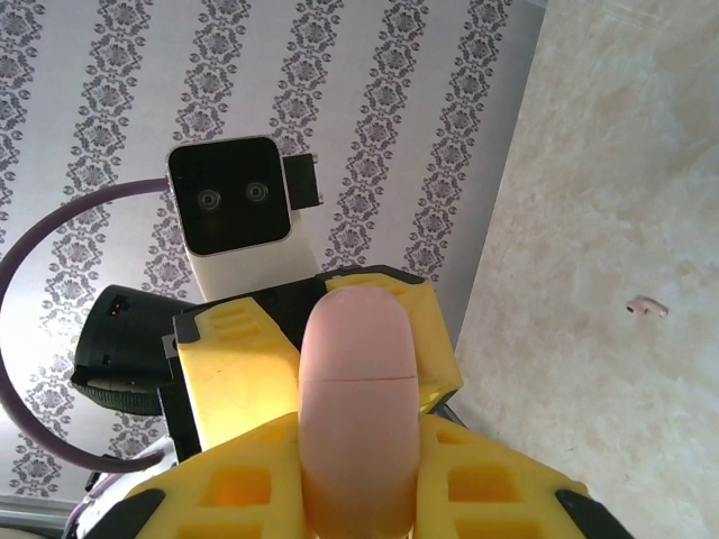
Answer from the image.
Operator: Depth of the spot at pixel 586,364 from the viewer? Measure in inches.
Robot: about 16.8 in
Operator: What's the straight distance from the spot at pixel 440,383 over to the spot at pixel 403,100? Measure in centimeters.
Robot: about 68.6 cm
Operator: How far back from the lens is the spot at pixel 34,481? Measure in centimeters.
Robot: about 71.2 cm
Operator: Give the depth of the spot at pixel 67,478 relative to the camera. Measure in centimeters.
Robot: about 72.0 cm
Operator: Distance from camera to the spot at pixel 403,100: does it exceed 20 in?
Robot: yes
